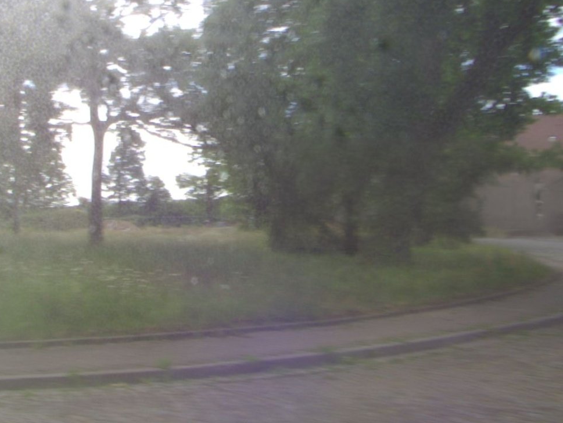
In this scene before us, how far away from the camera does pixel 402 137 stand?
9786 mm

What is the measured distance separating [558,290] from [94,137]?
1659 cm

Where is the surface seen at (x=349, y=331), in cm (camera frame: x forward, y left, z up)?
(833, -93, -162)

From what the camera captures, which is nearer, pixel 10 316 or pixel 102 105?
pixel 10 316

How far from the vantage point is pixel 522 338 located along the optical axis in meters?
8.74

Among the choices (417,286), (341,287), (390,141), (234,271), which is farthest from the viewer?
(234,271)

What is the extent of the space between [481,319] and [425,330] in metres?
1.57

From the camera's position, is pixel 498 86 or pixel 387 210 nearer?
pixel 387 210

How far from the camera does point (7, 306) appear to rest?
750 centimetres

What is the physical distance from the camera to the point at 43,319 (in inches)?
278

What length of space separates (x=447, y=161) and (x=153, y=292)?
32.4 m

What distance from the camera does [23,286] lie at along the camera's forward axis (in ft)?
26.2

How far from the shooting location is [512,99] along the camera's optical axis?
19.5m

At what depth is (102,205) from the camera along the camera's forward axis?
2251cm

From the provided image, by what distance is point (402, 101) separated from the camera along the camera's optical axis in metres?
9.61

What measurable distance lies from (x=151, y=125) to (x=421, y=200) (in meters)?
11.8

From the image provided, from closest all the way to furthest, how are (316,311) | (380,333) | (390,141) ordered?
(380,333) → (316,311) → (390,141)

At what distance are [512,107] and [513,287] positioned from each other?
351 inches

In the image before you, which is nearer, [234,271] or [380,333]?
[380,333]

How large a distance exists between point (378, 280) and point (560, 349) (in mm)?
4722

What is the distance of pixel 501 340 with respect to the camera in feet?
27.9

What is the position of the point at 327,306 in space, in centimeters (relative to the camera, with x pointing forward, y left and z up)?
(931, -71, -146)

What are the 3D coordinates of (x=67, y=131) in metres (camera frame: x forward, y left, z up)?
(25.08, 9.80, 3.54)
